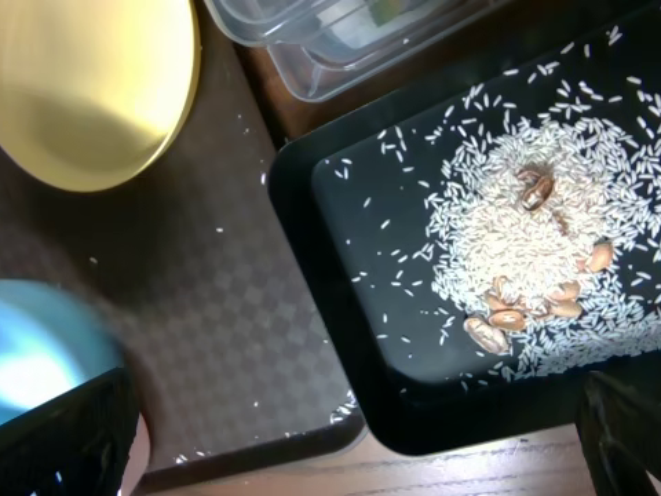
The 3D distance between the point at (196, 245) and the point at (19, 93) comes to 17 cm.
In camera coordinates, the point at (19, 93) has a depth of 33 cm.
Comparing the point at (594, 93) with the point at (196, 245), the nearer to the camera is the point at (594, 93).
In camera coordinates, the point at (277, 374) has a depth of 31 cm.
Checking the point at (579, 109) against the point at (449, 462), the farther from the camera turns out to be the point at (449, 462).
